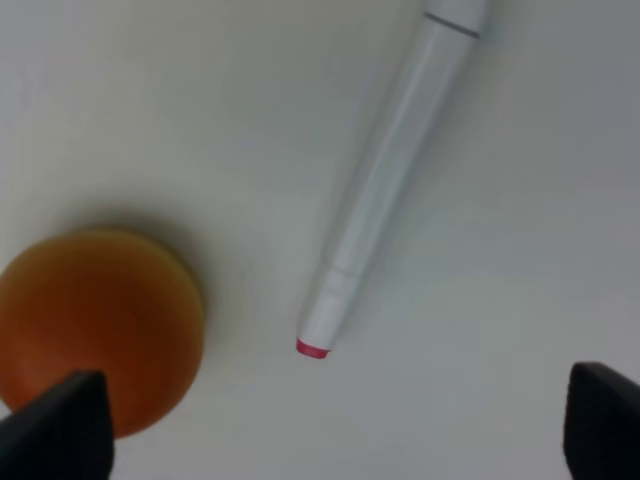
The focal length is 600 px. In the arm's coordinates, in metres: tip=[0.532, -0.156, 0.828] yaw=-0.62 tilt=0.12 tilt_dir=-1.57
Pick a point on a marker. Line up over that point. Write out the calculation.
Marker: pixel (386, 191)
Spot straight below the gripper: (309, 190)
Offset right in the image ≈ 0.025 m
Offset up in the image ≈ 0.002 m
Image right, in the arm's axes = (cos(yaw), sin(yaw)) = (cos(-0.62), sin(-0.62)) = (0.814, -0.581)
Image up, in the arm's axes = (-sin(yaw), cos(yaw)) = (0.581, 0.814)
Move = offset right · image right + offset up · image up = 0.025 · (0.814, -0.581) + 0.002 · (0.581, 0.814) = (0.022, -0.013) m
New position = tip + move = (0.532, -0.156) + (0.022, -0.013) = (0.554, -0.169) m
Distance to move = √(0.022² + (-0.013)²) = 0.026 m
Already lined up (within 0.02 m)? 0.026 ≥ 0.02, so no
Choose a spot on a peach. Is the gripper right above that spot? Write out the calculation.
Peach: pixel (96, 325)
Spot straight below the gripper: (309, 190)
Offset right in the image ≈ -0.065 m
Offset up in the image ≈ -0.018 m
Image right, in the arm's axes = (cos(yaw), sin(yaw)) = (cos(-0.62), sin(-0.62)) = (0.814, -0.581)
Image up, in the arm's axes = (-sin(yaw), cos(yaw)) = (0.581, 0.814)
Move = offset right · image right + offset up · image up = -0.065 · (0.814, -0.581) + (-0.018) · (0.581, 0.814) = (-0.063, 0.023) m
New position = tip + move = (0.532, -0.156) + (-0.063, 0.023) = (0.469, -0.133) m
Distance to move = √((-0.063)² + 0.023²) = 0.067 m
Lined up (within 0.02 m)? 0.067 ≥ 0.02, so no
